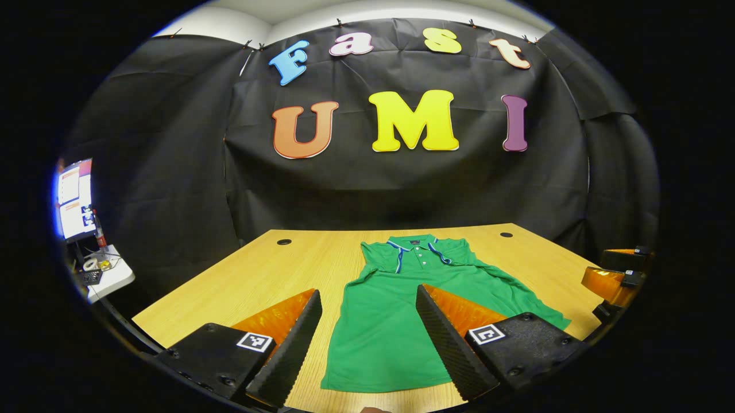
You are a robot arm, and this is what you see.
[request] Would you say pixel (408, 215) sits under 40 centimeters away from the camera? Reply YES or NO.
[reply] NO.
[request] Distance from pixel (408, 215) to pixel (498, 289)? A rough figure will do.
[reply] 55 centimeters.
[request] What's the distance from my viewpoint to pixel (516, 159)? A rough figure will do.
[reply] 64 centimeters.
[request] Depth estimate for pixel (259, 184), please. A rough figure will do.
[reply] 79 centimeters.
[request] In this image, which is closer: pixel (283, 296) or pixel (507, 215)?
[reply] Pixel (283, 296).
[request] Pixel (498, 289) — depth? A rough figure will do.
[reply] 27 centimeters.
